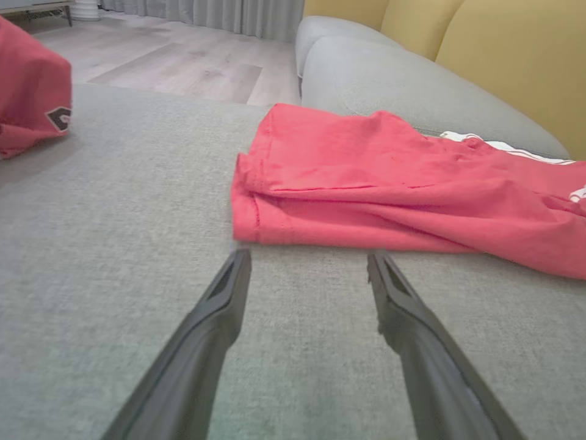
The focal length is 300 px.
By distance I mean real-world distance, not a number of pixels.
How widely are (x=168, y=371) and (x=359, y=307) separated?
107 millimetres

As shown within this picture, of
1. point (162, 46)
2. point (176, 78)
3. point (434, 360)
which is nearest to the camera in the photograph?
point (434, 360)

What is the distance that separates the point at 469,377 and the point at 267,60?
8.741ft

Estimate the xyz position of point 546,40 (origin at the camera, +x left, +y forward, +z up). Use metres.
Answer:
(-0.712, 0.797, 0.508)

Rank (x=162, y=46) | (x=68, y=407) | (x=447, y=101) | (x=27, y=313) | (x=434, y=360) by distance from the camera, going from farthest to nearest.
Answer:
(x=162, y=46) → (x=447, y=101) → (x=27, y=313) → (x=68, y=407) → (x=434, y=360)

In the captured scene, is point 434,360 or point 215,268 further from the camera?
point 215,268

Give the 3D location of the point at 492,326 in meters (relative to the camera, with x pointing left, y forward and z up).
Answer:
(-0.107, 0.151, -0.057)

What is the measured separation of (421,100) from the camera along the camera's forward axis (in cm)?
62.5

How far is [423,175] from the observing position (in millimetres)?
255

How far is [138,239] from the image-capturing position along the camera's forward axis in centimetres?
16.6

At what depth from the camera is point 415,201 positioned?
18.9cm

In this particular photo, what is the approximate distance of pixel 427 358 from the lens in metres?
0.06

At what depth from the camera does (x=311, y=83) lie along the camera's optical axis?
3.427 ft

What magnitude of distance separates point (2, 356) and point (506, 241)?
0.26 metres

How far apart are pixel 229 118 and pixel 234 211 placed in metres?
0.18

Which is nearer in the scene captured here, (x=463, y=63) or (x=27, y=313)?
(x=27, y=313)

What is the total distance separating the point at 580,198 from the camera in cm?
21.8

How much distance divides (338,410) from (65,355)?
112mm

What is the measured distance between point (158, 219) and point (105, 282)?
0.156ft

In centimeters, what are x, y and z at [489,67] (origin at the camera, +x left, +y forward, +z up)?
(-69.7, 103.1, 54.3)

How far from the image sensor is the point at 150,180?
0.681 feet

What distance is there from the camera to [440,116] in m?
0.59

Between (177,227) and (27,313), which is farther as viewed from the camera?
(177,227)
